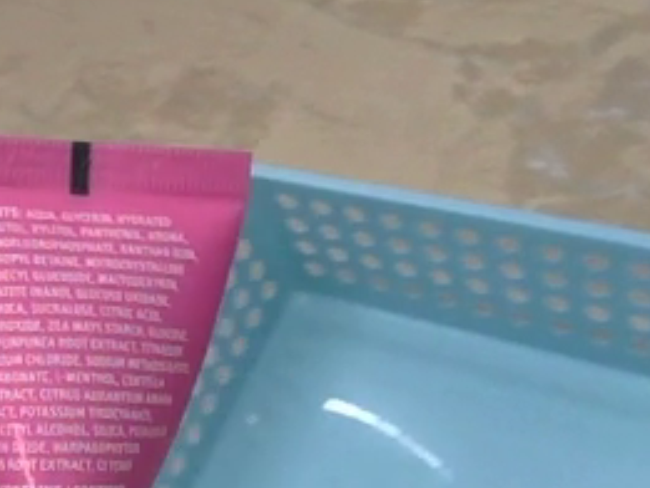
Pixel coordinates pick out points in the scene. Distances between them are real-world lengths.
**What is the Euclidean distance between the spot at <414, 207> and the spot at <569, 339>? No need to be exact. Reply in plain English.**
About 8 cm apart.

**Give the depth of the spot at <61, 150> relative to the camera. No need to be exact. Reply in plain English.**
Estimated at 14 cm.

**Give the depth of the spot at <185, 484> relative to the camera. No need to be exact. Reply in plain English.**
Estimated at 45 cm.

